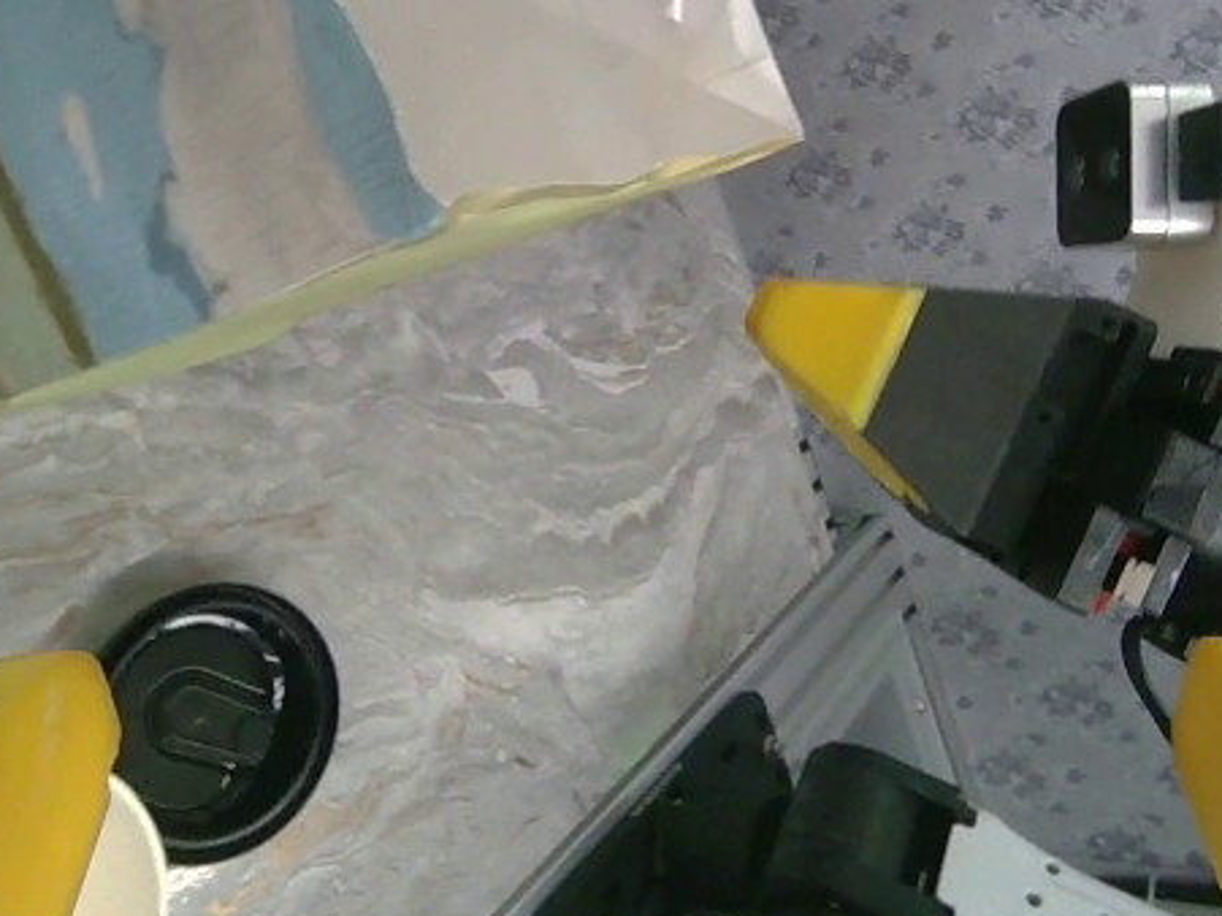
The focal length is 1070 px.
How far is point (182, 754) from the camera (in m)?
0.360
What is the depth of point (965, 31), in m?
0.666
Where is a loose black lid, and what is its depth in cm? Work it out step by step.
Pixel: (218, 711)
Edge pixels: (206, 587), (244, 852)
Size in the image = sqrt((244 - 206)^2 + (852 - 587)^2) = 268 px
Real size ≈ 9.0 cm
Depth = focal length * real size / size in the image = 1070 * 9.0 / 268 = 35.9 cm
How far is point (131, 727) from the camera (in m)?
0.349
